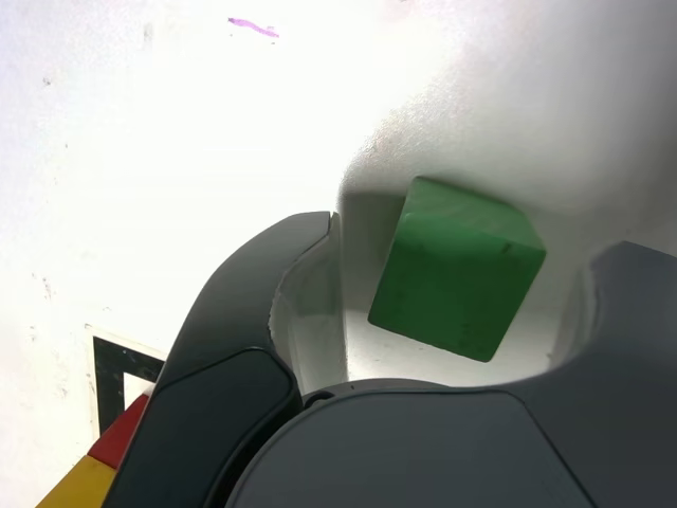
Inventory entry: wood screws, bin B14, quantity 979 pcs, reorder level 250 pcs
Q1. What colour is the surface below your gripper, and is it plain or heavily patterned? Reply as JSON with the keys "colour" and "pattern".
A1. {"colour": "white", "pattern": "plain"}

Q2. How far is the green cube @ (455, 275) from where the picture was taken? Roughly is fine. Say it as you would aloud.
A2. Twelve centimetres

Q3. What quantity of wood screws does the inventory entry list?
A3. 979 pcs

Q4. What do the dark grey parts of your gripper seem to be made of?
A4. Plastic

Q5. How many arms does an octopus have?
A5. Eight

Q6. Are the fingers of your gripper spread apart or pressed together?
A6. Spread apart

